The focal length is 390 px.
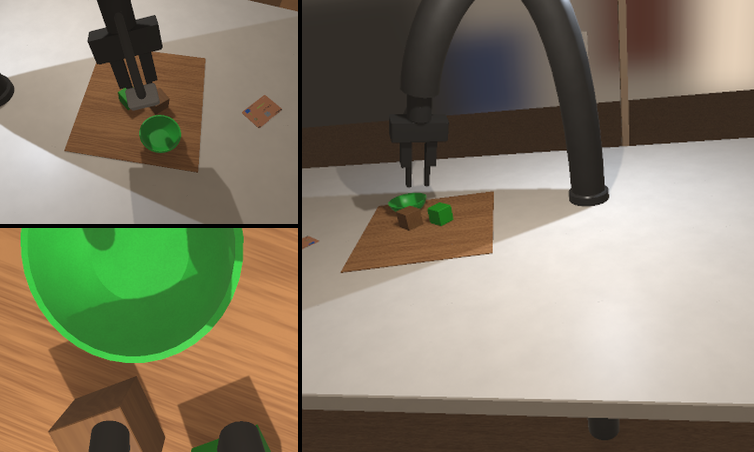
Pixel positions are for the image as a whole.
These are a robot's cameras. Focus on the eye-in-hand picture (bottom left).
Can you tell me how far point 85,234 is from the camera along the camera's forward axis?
0.179 metres

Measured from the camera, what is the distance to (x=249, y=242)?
0.174 m

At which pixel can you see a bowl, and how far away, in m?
(131, 244), 0.179 m

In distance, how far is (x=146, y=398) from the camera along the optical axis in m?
0.201

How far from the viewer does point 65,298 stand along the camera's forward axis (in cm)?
17.6

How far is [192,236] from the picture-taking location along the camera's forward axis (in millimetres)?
172

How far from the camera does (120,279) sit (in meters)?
0.184

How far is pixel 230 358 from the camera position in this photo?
18.9 centimetres

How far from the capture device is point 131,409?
176 mm

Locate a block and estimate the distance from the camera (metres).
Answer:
(113,406), 0.168 metres
